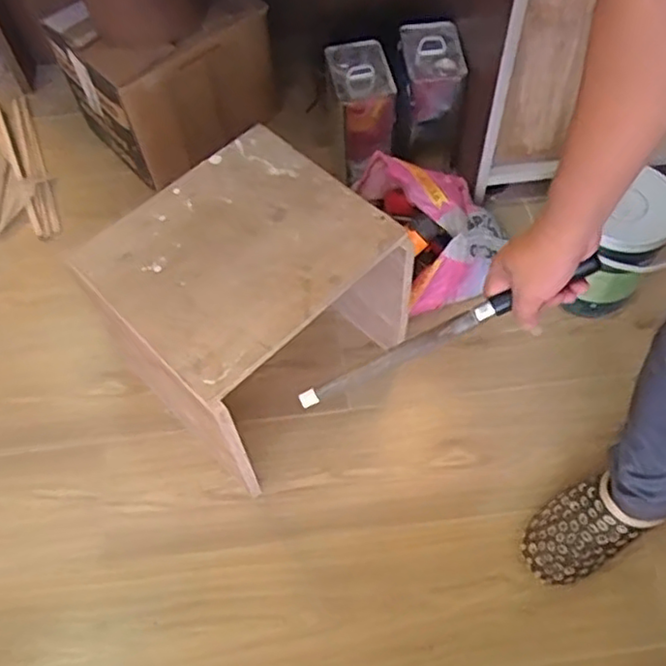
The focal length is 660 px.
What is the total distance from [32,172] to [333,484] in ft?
2.845

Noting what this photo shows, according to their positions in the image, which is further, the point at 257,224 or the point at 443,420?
the point at 443,420

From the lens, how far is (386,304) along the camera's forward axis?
96.0cm

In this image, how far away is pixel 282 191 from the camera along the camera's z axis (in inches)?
35.71

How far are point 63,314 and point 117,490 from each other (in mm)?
355

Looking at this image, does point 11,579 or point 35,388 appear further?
point 35,388

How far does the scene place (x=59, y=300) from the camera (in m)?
1.201

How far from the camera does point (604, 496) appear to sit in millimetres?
935

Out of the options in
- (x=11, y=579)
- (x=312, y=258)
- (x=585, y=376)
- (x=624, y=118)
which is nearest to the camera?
(x=624, y=118)

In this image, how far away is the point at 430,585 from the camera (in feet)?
3.076

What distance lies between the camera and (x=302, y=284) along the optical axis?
0.835 m

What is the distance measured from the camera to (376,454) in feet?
3.360

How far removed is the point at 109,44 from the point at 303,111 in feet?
1.422

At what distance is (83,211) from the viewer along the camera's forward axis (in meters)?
1.304

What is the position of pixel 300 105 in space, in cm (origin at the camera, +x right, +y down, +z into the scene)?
(-6.9, -48.0, 138.6)

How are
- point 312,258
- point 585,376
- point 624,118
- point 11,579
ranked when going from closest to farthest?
point 624,118 < point 312,258 < point 11,579 < point 585,376

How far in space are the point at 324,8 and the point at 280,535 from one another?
1.059 m

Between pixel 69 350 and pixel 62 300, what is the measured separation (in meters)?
0.114

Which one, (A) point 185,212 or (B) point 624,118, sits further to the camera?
(A) point 185,212

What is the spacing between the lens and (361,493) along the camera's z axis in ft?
3.283

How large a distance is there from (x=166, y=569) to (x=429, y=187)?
28.50 inches

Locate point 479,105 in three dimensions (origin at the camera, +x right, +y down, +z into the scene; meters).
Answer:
(0.245, -0.381, 1.095)

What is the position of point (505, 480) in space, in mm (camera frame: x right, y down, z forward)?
(266, 228, 1011)
